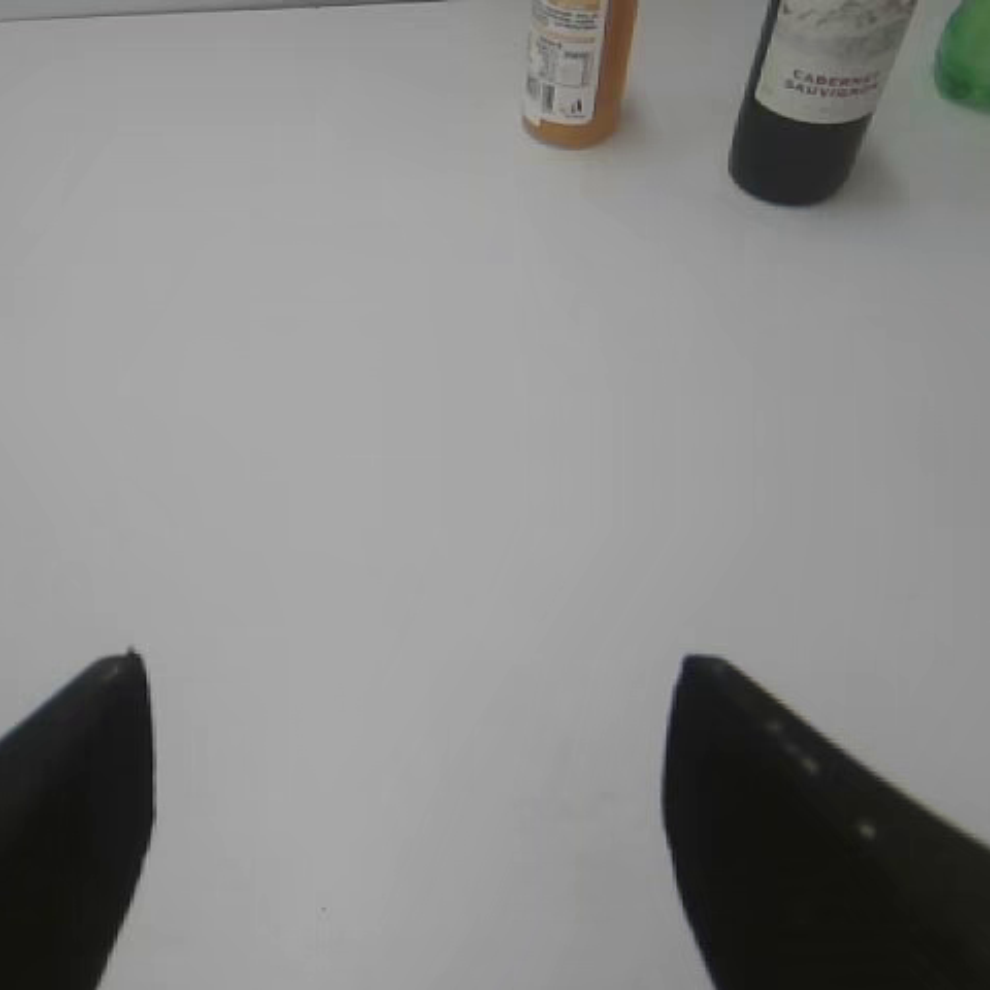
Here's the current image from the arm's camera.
Euclidean distance to the dark bottle at column 815, row 106 from fingertips = 40 cm
